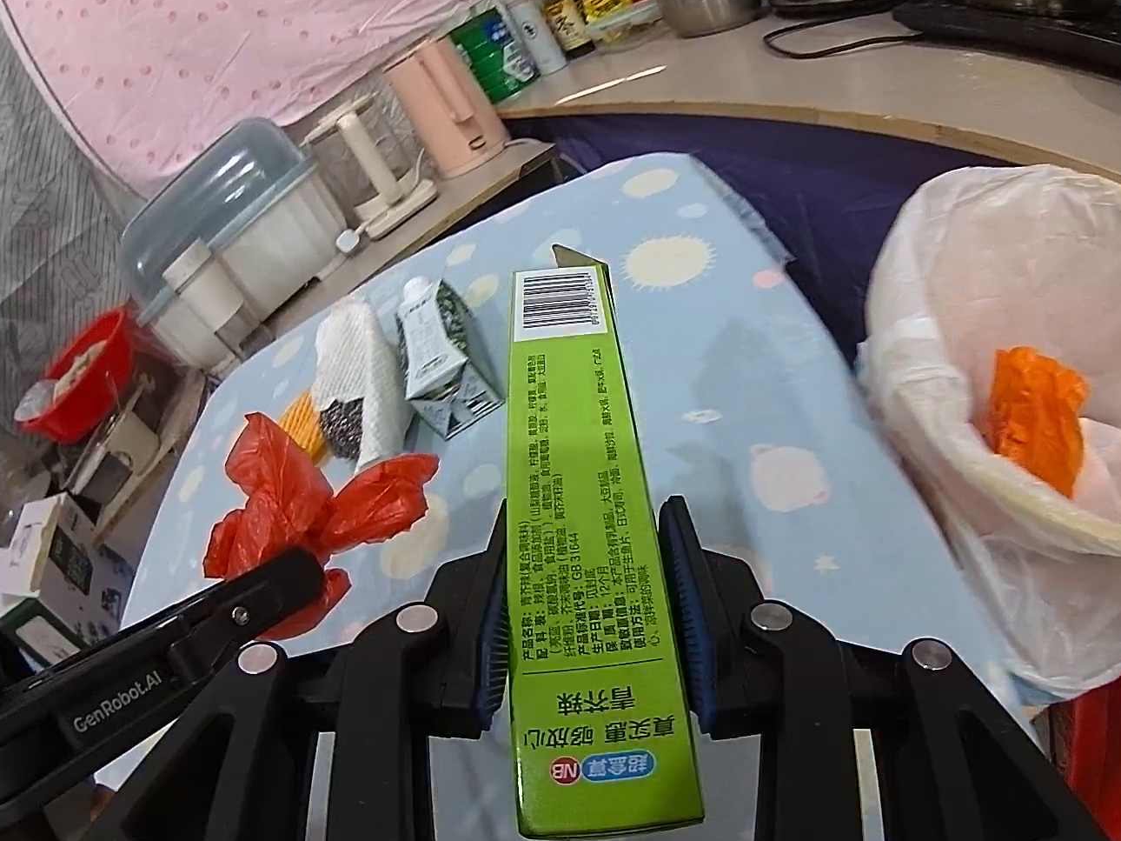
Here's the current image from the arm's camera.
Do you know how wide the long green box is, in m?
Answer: 0.028 m
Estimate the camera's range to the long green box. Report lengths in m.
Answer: 0.104 m
